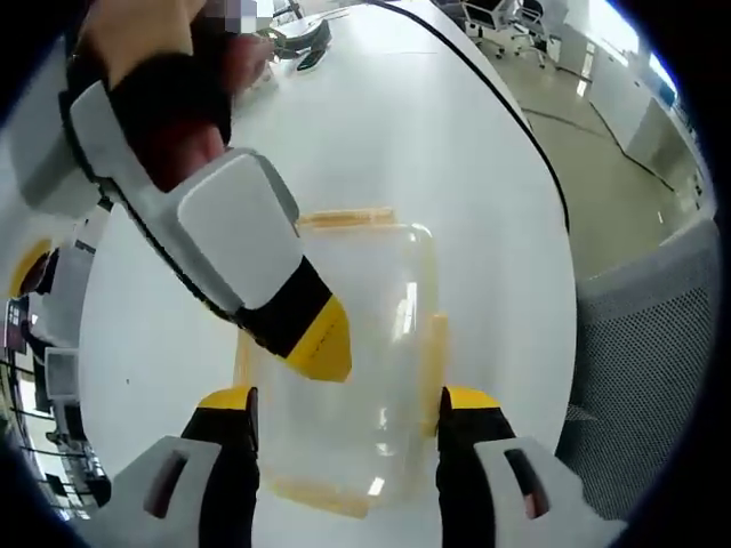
**Is the surface at [452, 227] set back farther from the camera than the surface at [336, 170]?
[1] No
[2] Yes**
1

**For this image, is the surface at [360, 378] less than 13 inches away from the camera?
[1] Yes
[2] No**
1

**Determine the distance from the surface at [307, 215] to the surface at [278, 166].
[1] 4 inches
[2] 3 inches
[3] 1 inch
[4] 2 inches**
1

**Tell me the distance from the camera to the surface at [457, 146].
[1] 13 inches
[2] 9 inches
[3] 6 inches**
2

